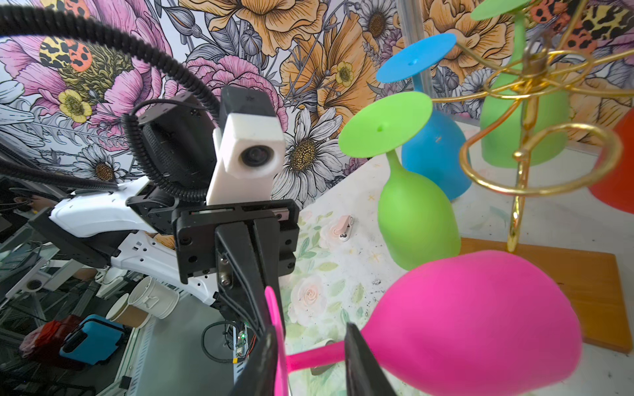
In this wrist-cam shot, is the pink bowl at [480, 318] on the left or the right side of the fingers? Pretty sure it's right.
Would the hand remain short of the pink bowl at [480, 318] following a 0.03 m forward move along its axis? no
